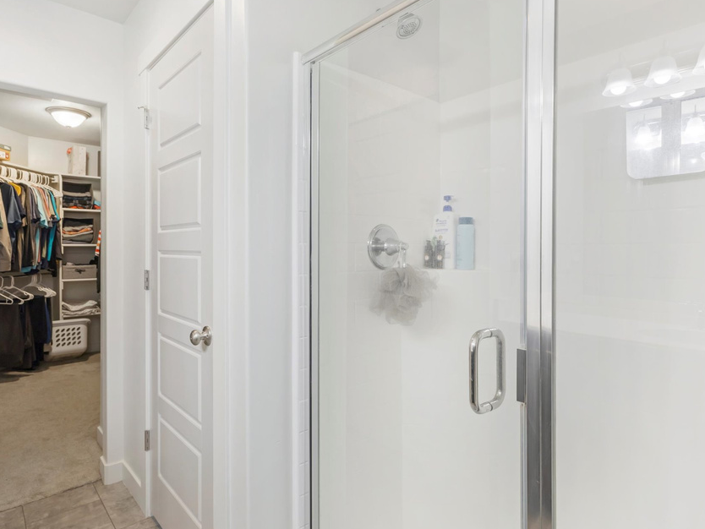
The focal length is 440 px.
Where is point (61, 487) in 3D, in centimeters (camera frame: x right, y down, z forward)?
(-152, 116, 222)

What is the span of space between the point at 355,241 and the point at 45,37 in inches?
77.1

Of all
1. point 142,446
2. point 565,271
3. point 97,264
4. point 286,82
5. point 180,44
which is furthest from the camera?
point 97,264

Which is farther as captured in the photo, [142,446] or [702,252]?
[142,446]

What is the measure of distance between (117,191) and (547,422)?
2.25 meters

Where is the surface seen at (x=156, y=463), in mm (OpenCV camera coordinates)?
(-887, 898, 1957)

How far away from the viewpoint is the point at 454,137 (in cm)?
126

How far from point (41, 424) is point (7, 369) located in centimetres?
179

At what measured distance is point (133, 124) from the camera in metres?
2.13

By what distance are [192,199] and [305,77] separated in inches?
24.6

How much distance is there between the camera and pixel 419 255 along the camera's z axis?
1.32 meters

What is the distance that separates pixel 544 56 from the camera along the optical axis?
92 cm

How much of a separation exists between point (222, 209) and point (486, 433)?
3.39 ft

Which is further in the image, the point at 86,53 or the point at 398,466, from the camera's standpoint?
the point at 86,53

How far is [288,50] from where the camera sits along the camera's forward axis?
1.42 metres

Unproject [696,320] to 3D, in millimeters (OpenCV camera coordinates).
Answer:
(899, 145, 1228)

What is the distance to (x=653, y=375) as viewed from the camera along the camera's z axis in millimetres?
1295

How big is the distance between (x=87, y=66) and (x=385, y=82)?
176 cm

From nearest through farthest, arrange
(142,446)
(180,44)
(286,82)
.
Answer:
(286,82)
(180,44)
(142,446)

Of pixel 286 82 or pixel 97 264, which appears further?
pixel 97 264

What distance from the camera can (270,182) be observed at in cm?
140

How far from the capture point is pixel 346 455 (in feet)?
4.81

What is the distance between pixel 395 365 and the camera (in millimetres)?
1444
